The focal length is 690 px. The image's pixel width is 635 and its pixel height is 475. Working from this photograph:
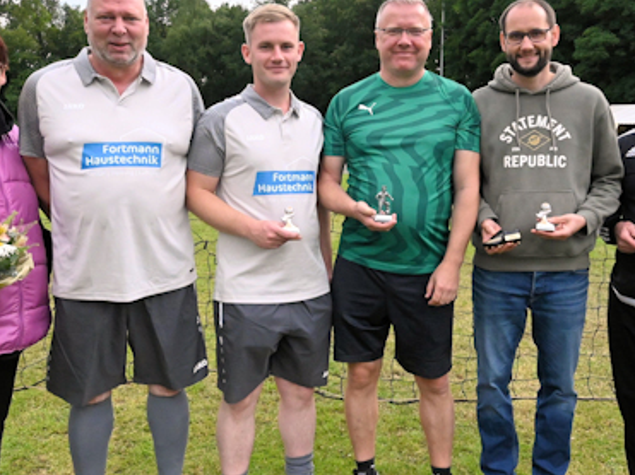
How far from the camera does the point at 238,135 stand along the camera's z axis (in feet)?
9.90

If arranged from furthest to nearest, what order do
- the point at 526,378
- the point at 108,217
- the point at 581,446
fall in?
the point at 526,378
the point at 581,446
the point at 108,217

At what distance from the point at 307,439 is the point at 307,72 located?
52.1 metres

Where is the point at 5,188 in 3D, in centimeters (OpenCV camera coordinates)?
(-126, -20, 278)

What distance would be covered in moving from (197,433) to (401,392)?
163 cm

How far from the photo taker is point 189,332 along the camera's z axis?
10.2ft

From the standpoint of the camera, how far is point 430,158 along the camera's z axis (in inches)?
121

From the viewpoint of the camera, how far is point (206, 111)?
3.05 meters

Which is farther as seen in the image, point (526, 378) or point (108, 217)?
point (526, 378)

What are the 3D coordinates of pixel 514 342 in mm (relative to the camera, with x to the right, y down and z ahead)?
(927, 496, 3239)

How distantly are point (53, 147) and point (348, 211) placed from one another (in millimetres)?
1255

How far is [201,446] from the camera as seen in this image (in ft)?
13.5

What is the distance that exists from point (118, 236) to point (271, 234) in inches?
24.9

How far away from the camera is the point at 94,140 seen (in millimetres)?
2831

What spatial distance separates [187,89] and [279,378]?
141cm

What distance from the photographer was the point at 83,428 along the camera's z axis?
305 cm

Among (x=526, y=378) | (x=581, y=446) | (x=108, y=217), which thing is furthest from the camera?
(x=526, y=378)

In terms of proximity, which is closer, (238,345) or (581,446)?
(238,345)

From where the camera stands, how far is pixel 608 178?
10.2 feet

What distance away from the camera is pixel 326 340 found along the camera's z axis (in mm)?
3238

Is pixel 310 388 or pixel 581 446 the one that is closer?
pixel 310 388

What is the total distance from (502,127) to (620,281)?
89cm

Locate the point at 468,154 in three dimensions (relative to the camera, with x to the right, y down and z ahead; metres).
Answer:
(0.68, -0.37, 3.08)
